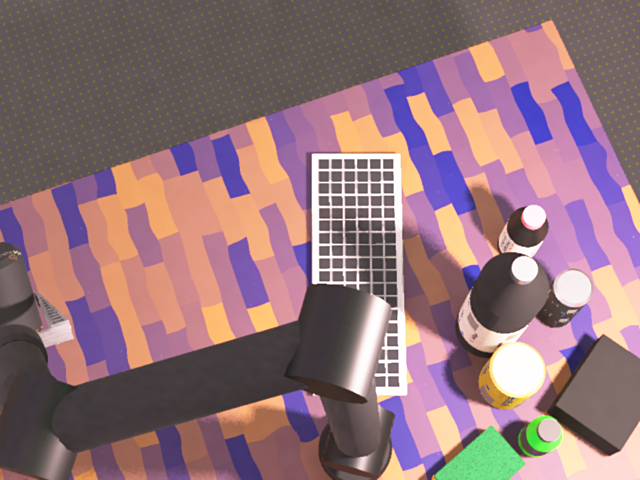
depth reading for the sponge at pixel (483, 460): 1.6m
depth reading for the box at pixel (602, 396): 1.6m
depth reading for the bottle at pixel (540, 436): 1.5m
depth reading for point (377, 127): 1.8m
